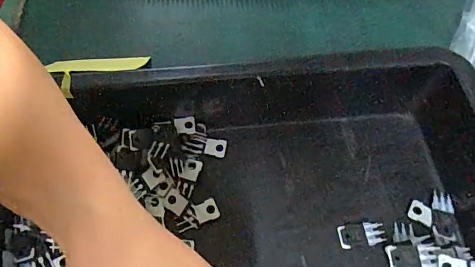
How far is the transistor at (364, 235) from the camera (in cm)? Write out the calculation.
Edges: (338, 237), (385, 231)
True size ≈ 3.6 cm
Apparent size = √((385 − 338)² + (237 − 231)²) = 47 px
Focal length ≈ 400 px
Depth = focal length × true size / apparent size = 400 × 3.6 / 47 = 30.6 cm
